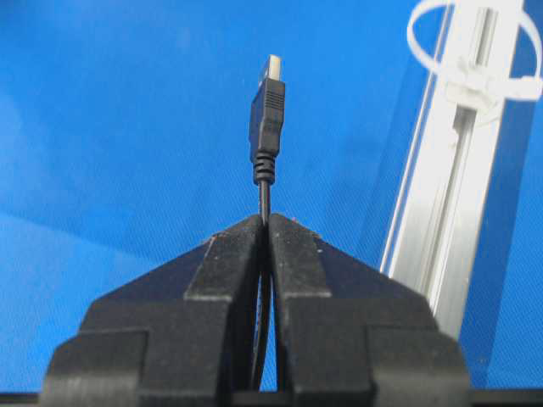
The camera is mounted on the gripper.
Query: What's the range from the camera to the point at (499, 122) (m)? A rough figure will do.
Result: 0.22
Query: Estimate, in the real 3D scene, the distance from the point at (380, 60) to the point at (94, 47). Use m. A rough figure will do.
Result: 0.14
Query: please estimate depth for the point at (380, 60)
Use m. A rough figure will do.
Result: 0.26
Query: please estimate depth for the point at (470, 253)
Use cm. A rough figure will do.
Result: 21
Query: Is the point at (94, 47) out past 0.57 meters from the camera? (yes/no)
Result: no
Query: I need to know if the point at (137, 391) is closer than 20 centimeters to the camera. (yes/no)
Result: yes
